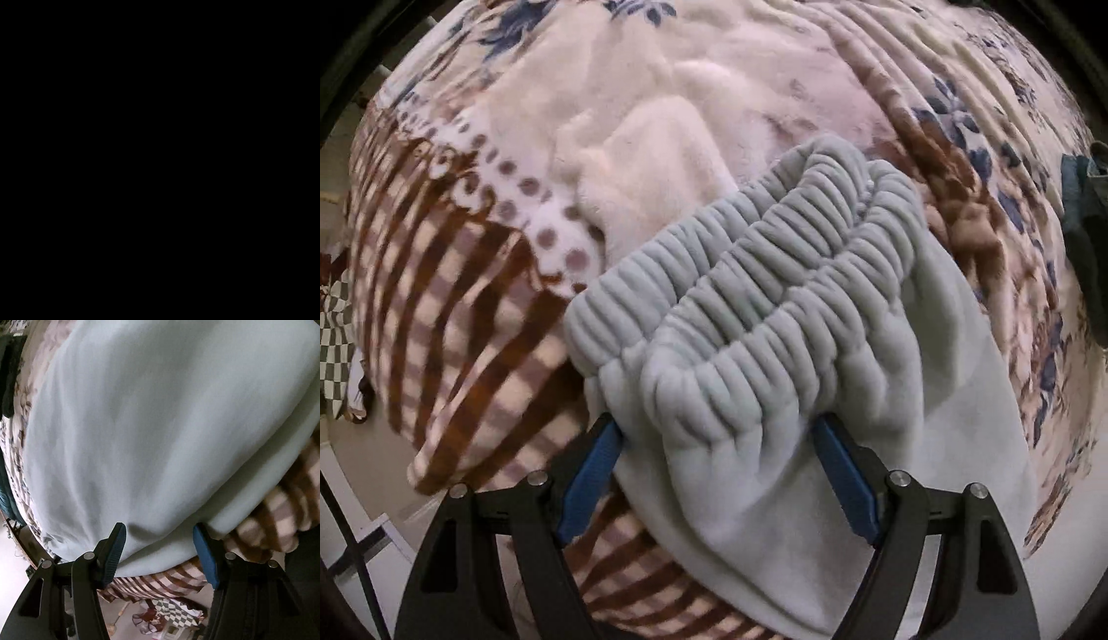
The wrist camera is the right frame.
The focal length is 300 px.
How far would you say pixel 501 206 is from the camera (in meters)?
0.11

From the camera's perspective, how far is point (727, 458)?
0.09m

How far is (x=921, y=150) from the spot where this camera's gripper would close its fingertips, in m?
0.20

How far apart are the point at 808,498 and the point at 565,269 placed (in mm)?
142

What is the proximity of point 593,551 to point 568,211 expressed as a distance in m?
0.17

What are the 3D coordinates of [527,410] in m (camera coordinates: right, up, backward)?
(-0.085, -0.034, -0.114)

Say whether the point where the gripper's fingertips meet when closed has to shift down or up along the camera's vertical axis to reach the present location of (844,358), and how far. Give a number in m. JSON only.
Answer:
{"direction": "up", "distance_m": 0.027}

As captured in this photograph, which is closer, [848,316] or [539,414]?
[848,316]

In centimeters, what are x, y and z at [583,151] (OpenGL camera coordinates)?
(-6.1, 8.5, -10.9)

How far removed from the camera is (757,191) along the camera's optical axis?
0.11m

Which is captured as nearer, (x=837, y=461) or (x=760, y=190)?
(x=837, y=461)

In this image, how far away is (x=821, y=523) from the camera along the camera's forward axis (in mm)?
108

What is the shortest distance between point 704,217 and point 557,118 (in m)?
0.10

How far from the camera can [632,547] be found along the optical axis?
0.12 metres

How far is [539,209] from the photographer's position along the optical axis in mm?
112

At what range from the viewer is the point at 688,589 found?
12.8cm

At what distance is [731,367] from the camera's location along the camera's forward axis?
91mm

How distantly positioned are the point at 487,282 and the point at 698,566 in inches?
6.64

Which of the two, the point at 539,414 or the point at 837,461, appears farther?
the point at 539,414

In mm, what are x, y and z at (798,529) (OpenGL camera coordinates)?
(37, -86, -109)

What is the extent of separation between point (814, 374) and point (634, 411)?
0.06m

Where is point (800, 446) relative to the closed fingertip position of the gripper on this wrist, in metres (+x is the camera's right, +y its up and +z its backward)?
(0.033, -0.009, 0.022)

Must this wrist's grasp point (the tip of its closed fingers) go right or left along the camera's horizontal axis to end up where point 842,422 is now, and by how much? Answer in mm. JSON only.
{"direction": "right", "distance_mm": 50}

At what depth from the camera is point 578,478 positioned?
0.07m

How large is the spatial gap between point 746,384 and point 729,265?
0.04 meters
